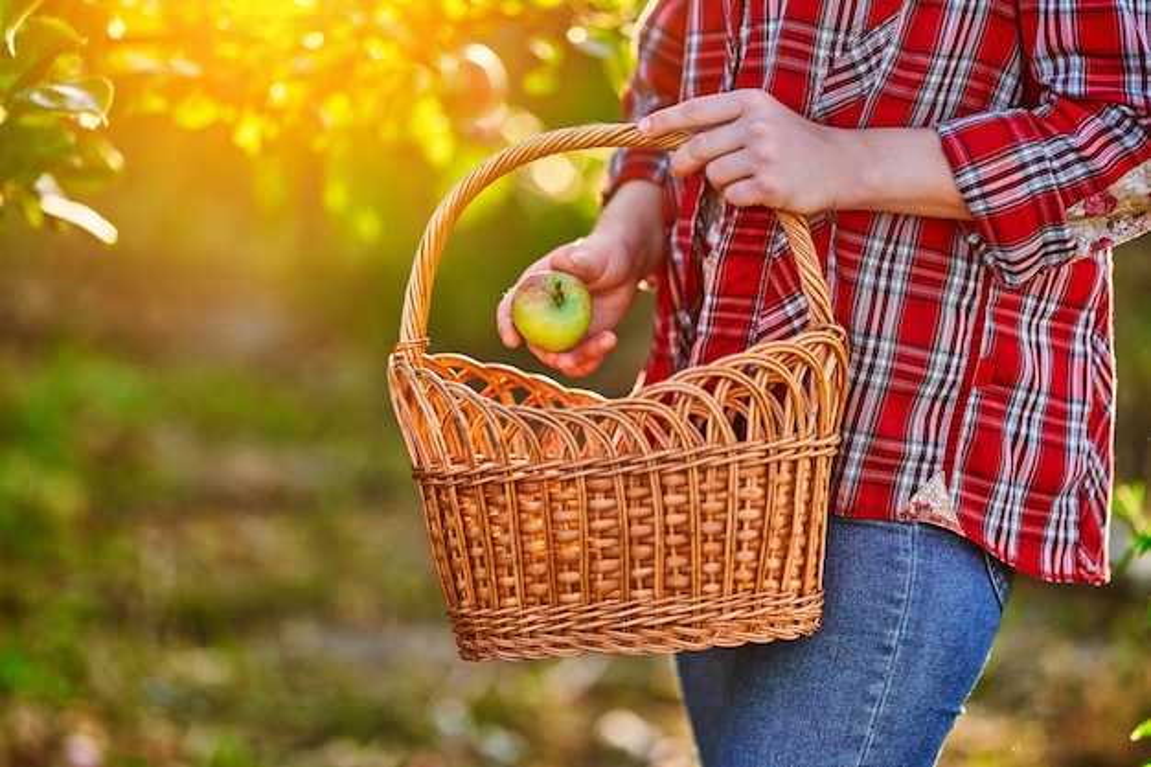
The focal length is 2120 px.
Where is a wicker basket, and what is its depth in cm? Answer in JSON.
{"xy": [620, 475], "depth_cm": 156.9}
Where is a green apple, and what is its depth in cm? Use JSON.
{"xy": [552, 309], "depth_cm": 175.8}
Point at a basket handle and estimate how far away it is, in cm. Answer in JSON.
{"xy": [558, 146], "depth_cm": 168.2}
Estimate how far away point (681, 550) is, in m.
1.58
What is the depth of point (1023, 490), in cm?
163.6
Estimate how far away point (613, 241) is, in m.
1.83
